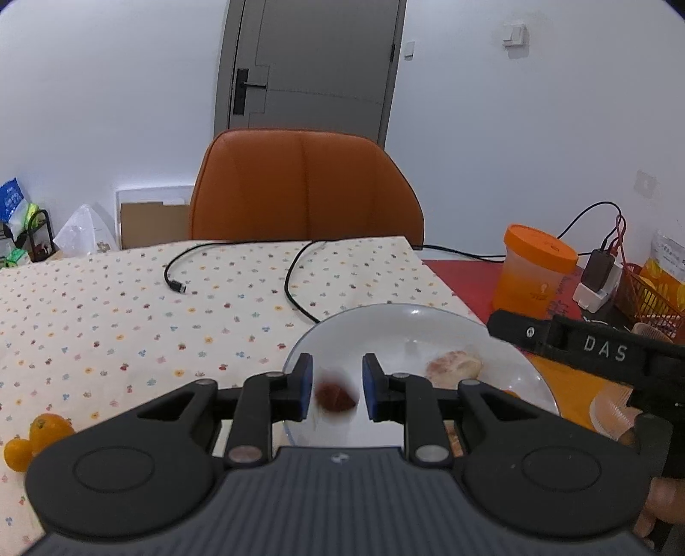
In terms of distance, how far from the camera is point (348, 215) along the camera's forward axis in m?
0.63

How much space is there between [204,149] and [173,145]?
0.16m

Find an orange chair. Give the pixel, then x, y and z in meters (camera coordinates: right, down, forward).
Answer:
(305,187), at (-0.065, -0.190, 0.596)

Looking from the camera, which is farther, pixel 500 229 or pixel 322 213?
pixel 500 229

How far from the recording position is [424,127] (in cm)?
126.0

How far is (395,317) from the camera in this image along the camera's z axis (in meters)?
0.28

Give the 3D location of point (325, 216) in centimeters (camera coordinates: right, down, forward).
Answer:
(-2.8, -13.7, 62.3)

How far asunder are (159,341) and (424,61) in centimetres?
152.0

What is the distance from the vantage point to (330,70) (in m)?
1.32

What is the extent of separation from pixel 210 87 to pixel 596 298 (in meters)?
1.62

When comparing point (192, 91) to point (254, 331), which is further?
point (192, 91)

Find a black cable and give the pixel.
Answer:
(287,283)

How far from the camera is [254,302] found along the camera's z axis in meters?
0.32

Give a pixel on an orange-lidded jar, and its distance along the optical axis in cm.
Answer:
[531,274], 32.2 cm

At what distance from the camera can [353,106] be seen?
145.2 centimetres

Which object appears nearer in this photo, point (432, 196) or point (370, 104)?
point (432, 196)

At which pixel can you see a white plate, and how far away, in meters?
(385, 318), 0.276 meters

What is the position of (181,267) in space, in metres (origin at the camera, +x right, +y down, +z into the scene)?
(-0.196, -0.022, 0.362)

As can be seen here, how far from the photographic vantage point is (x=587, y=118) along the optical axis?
1.771ft

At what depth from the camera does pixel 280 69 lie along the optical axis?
4.102ft

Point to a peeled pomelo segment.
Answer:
[454,366]

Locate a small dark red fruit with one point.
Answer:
(335, 395)

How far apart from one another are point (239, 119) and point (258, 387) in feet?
5.09
